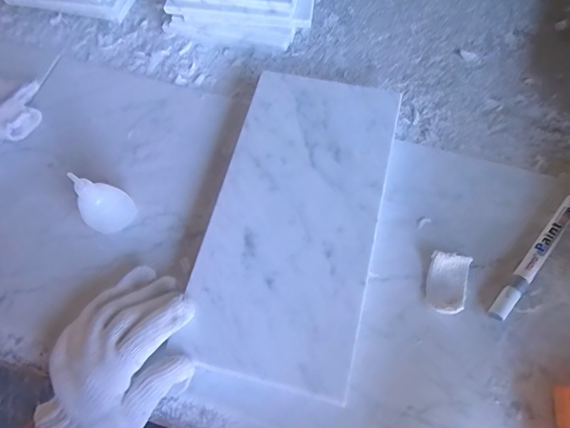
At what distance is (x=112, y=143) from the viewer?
1.542 ft

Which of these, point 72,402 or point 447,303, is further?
point 447,303

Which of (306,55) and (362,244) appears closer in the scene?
(362,244)

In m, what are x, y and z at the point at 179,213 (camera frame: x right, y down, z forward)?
(-0.107, -0.001, 0.432)

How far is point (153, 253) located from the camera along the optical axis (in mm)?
411

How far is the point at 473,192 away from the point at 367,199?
11.6 centimetres

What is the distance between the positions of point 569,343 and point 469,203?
147 mm

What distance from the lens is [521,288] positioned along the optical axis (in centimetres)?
37.1

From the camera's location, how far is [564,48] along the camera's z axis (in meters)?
0.50

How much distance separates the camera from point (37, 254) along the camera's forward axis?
0.42 metres

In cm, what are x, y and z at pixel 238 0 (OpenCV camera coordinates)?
(-5.4, -24.7, 49.1)

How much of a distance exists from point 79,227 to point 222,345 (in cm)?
19.9

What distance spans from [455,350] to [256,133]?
0.27 meters

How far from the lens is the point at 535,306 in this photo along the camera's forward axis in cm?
37.2

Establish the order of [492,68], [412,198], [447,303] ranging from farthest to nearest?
1. [492,68]
2. [412,198]
3. [447,303]

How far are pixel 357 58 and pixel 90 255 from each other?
0.38m

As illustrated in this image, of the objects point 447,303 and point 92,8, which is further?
point 92,8

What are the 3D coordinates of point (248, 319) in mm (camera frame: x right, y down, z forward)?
(-31, 89, 355)

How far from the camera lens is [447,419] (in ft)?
1.14

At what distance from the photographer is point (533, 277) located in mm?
381

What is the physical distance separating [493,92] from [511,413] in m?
0.34

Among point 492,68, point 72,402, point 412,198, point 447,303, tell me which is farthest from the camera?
point 492,68

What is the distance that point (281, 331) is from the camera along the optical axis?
35.1 centimetres
